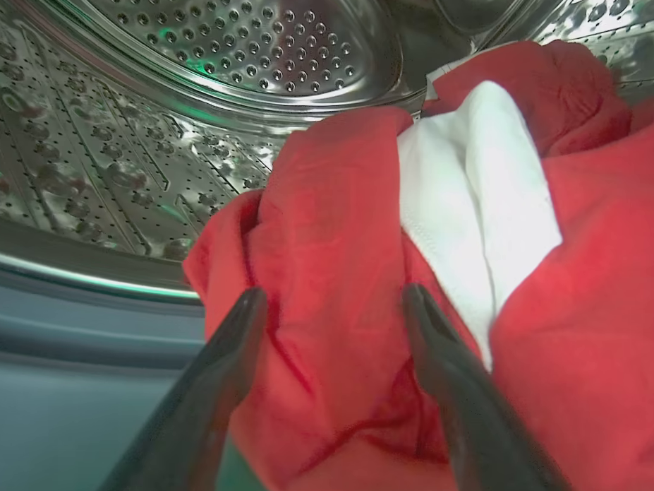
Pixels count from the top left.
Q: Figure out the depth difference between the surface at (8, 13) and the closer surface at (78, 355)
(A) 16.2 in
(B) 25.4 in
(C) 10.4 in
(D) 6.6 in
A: D
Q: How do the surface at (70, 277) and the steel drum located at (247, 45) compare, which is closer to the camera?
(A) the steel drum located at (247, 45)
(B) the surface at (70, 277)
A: B
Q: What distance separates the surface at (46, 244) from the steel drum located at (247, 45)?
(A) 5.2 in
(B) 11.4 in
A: B
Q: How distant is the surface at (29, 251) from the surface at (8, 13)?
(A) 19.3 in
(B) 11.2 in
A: B
